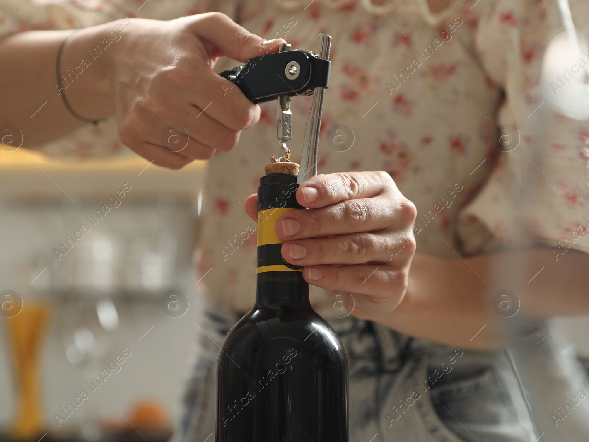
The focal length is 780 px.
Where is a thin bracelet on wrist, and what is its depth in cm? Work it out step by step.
Position in the image: (62, 88)
Endpoints: (60, 44), (80, 120)
Apparent span = sqrt((80 - 60)^2 + (120 - 44)^2) = 79 px
Real span ≈ 5.4 cm
Depth = focal length * real span / apparent span = 780 * 5.4 / 79 = 53.3 cm
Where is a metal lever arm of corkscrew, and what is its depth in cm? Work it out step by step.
Position in the image: (314, 122)
Endpoints: (302, 183), (327, 35)
Apparent span = sqrt((327 - 302)^2 + (183 - 35)^2) = 150 px
Real span ≈ 7.8 cm
Depth = focal length * real span / apparent span = 780 * 7.8 / 150 = 40.6 cm
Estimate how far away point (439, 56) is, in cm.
56.8
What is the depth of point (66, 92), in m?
0.526
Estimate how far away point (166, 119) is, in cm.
44.4
